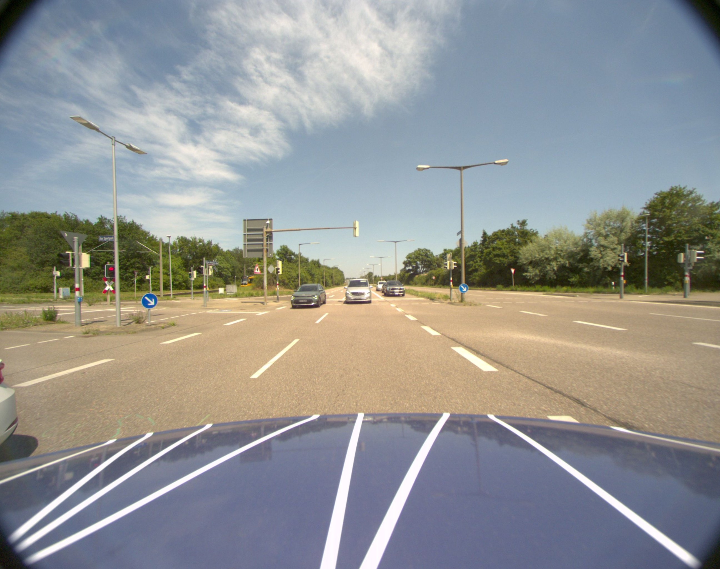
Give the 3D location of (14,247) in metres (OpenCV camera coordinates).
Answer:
(-60.24, -6.88, 43.96)

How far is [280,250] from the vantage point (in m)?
58.6

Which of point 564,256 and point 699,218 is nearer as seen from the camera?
point 699,218

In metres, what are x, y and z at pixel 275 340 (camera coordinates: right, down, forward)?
(-2.58, 1.61, 7.64)

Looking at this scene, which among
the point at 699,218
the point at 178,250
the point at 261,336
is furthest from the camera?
the point at 178,250

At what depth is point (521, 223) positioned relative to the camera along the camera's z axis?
38976mm

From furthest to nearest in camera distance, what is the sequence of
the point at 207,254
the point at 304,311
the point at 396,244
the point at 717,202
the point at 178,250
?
the point at 178,250
the point at 207,254
the point at 396,244
the point at 717,202
the point at 304,311

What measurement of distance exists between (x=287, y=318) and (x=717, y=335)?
45.8ft

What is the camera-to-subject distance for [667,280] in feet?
78.4

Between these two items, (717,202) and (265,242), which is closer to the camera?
(265,242)

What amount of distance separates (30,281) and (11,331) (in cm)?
4143

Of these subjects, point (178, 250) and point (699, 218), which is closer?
point (699, 218)

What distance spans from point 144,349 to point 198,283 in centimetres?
5726

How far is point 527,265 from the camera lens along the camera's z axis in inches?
1323

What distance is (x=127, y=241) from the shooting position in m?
43.7

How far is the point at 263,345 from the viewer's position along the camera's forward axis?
279 inches

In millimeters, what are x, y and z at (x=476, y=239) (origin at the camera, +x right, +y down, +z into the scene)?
(21999, -9120, 48310)

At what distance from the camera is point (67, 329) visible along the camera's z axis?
1033cm

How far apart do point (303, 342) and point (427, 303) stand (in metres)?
12.0

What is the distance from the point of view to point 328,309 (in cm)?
1584

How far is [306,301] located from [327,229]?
6.04 m

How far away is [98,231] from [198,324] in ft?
161

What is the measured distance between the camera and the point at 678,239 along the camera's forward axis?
22766mm
